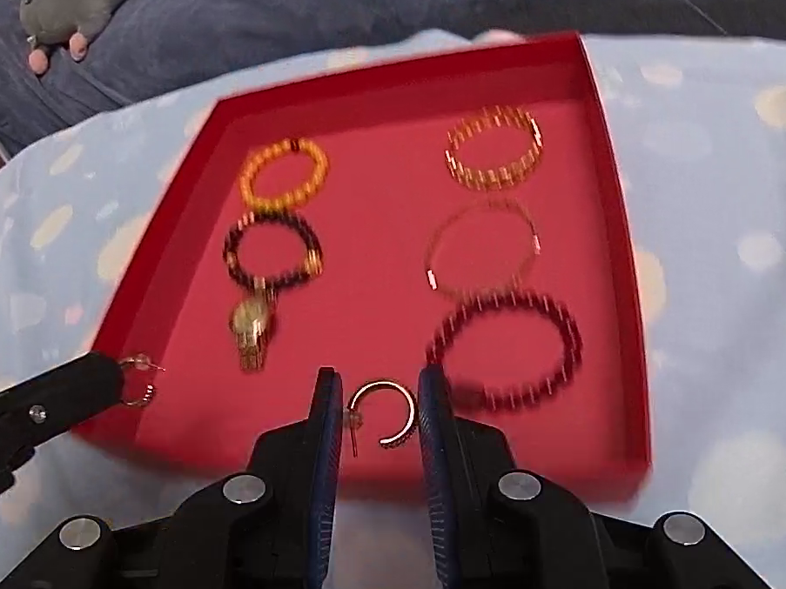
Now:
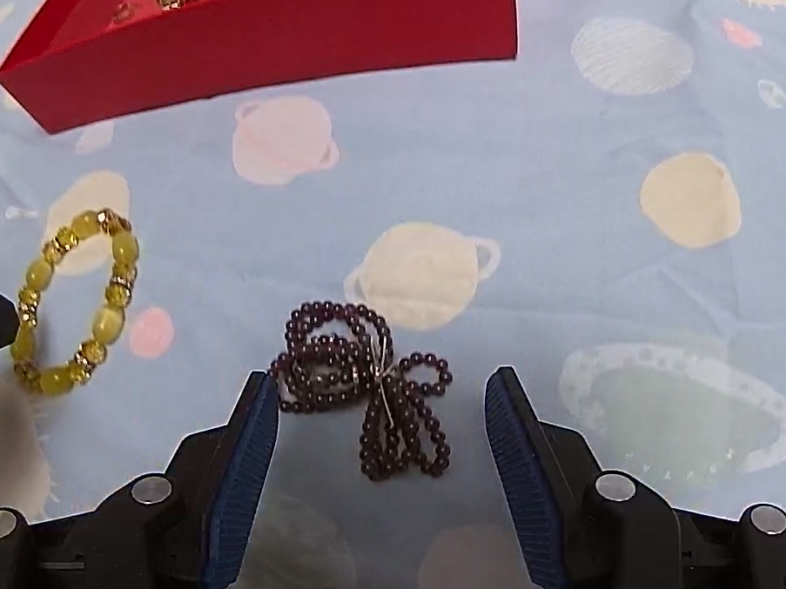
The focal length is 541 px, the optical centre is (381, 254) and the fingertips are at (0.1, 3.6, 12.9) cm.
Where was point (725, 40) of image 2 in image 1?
out of view
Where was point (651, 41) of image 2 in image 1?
[771, 472]
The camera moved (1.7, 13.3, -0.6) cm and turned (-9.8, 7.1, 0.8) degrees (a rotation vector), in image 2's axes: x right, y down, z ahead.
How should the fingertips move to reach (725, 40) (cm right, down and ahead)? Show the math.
Match in image 1: out of view, so can't triangulate
Depth ≈ 17.4 cm
Right of the camera ≈ 14.0 cm
Down from the camera ≈ -8.7 cm
From the fingertips = (right, down, depth) - fingertips = (14.0, -8.7, 17.4) - (0.1, 3.6, 12.9) = (13.9, -12.3, 4.5) cm
Is that point where the fingertips would close? no
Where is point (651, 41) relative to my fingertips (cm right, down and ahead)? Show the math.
Match in image 1: (771, 472)
Lens distortion: too large to triangulate
Depth ≈ 18.2 cm
Right of the camera ≈ 10.7 cm
Down from the camera ≈ -8.4 cm
From the fingertips = (right, down, depth) - fingertips = (10.7, -8.4, 18.2) - (0.1, 3.6, 12.9) = (10.6, -12.0, 5.3) cm
Is that point where the fingertips would close? no
